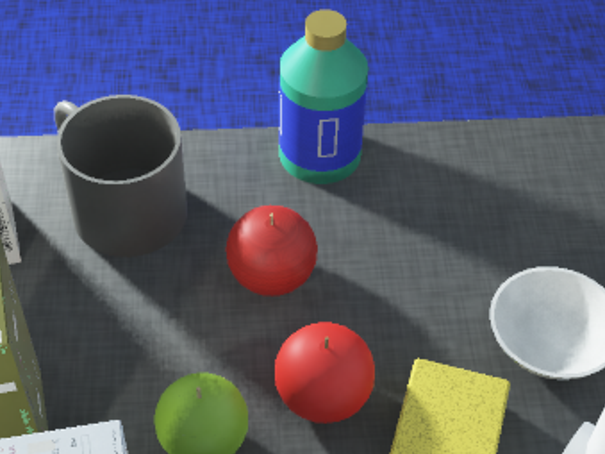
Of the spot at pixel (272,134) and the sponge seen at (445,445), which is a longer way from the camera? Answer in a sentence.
Of the spot at pixel (272,134) and the sponge seen at (445,445), the one farther from the camera is the spot at pixel (272,134).
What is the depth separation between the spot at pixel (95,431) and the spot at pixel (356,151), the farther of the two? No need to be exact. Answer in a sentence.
The spot at pixel (356,151) is farther from the camera than the spot at pixel (95,431) by 37 centimeters.
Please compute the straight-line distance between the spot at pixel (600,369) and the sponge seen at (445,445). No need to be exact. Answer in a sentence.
Taking depth into account, the spot at pixel (600,369) and the sponge seen at (445,445) are 13 centimeters apart.
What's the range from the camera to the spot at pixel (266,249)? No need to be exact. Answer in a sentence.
Along the camera's viewing axis, the spot at pixel (266,249) is 81 centimeters out.
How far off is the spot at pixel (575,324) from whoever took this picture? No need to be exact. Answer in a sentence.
Seen from the camera, the spot at pixel (575,324) lies at a depth of 84 centimeters.
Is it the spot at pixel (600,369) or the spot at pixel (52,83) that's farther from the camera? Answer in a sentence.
Between the spot at pixel (600,369) and the spot at pixel (52,83), the greater distance from the camera belongs to the spot at pixel (52,83).
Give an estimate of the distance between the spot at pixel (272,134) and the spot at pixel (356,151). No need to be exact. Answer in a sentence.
Between the spot at pixel (272,134) and the spot at pixel (356,151), the distance is 8 centimeters.
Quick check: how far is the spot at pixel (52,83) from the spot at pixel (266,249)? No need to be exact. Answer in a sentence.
The distance of the spot at pixel (52,83) from the spot at pixel (266,249) is about 117 centimeters.
